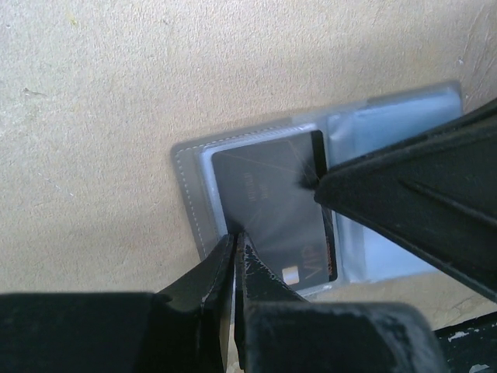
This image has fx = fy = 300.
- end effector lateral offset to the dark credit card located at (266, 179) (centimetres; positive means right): 1.5
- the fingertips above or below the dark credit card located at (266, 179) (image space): below
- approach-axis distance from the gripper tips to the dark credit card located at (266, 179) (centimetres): 2.1
